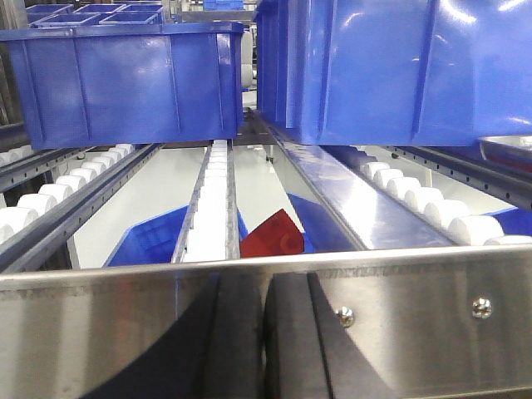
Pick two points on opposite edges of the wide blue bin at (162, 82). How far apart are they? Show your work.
True size ≈ 32.1 cm
Endpoints: (18, 89), (241, 79)
Size in pixels = √((241 − 18)² + (89 − 79)²) = 223 px
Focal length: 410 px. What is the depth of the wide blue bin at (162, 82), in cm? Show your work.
Depth = focal length × true size ÷ size in pixels = 410 × 32.1 ÷ 223 = 59.0 cm
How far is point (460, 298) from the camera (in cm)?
16.2
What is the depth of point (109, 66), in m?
0.595
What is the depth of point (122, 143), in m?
0.635
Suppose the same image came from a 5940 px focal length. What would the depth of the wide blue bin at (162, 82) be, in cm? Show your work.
Depth = focal length × true size ÷ size in pixels = 5940 × 32.1 ÷ 223 = 855.0 cm
